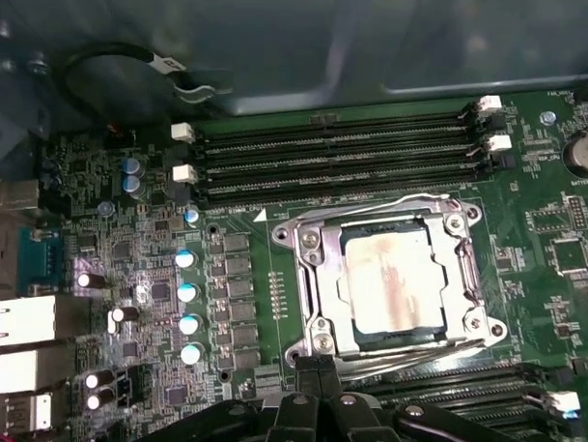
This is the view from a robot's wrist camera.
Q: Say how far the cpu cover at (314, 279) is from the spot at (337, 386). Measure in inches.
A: 2 in.
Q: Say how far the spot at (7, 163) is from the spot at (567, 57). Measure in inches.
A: 10 in.
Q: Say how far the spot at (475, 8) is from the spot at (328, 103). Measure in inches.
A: 3 in.
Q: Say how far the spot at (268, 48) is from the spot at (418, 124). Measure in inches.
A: 3 in.
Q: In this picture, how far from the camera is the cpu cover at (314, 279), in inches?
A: 7 in.
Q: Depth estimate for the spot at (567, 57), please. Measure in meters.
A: 0.18 m.
